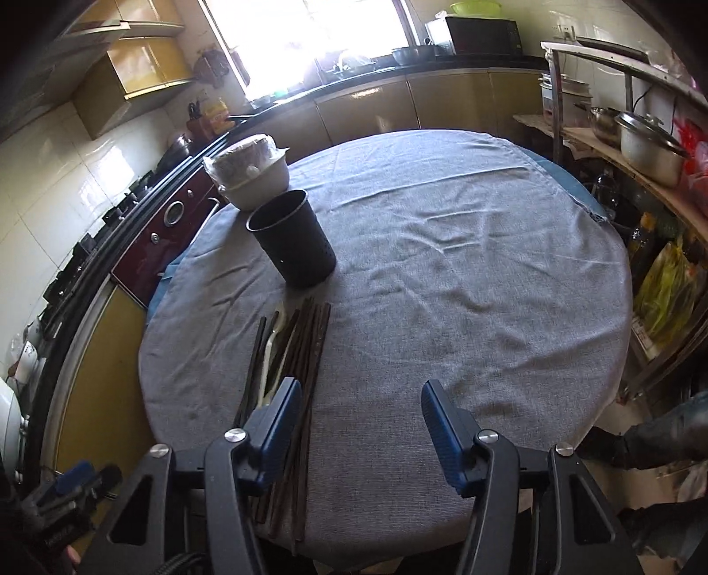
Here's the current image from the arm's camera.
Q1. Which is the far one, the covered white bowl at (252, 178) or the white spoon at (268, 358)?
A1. That's the covered white bowl.

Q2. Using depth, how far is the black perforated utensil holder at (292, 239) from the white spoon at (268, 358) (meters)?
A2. Best guess: 0.13 meters.

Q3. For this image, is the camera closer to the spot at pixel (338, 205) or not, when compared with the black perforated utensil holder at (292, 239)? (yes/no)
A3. No

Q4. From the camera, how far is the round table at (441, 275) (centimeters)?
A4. 29 centimeters.

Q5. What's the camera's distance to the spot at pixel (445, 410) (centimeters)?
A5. I'd estimate 9 centimeters.

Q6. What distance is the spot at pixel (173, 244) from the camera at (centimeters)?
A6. The camera is 61 centimeters from the spot at pixel (173, 244).

